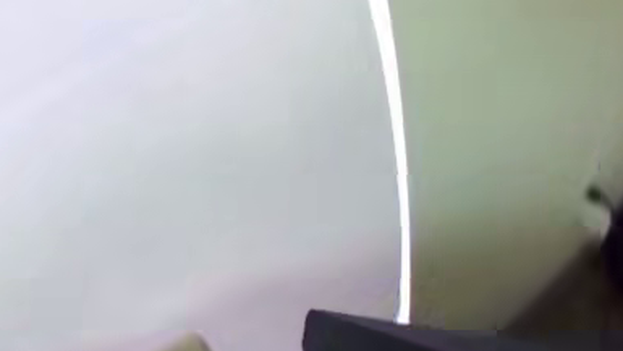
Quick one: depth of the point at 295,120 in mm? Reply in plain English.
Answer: Roughly 455 mm.
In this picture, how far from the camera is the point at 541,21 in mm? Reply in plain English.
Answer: It's roughly 641 mm from the lens.
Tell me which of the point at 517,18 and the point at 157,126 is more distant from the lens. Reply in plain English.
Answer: The point at 517,18 is further away.
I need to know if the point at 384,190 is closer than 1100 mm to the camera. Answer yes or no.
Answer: yes
